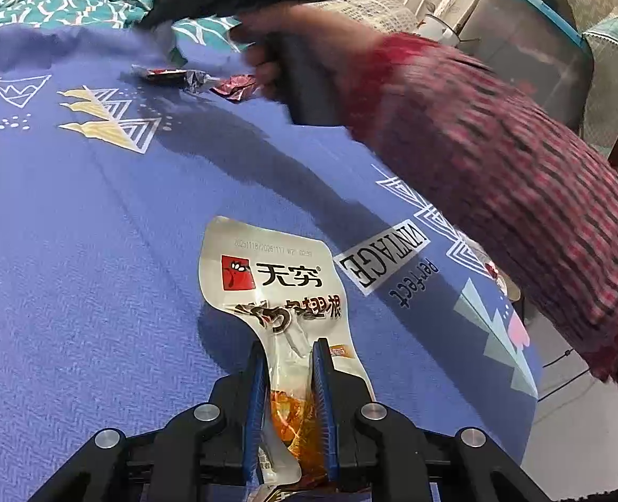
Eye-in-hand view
1. Is the purple-blue printed cloth at 34,262 further back in the scene than the spot at 247,423? True or false?
true
2. In terms of depth, which comes first from the camera: the spot at 382,406 or the spot at 168,305?
the spot at 382,406
3. Checking: how far is the spot at 47,253 from my camera right now?
approx. 0.120 meters
4. Would you say the spot at 515,379 lies more than 0.2 meters from where the camera is? True or false?
true
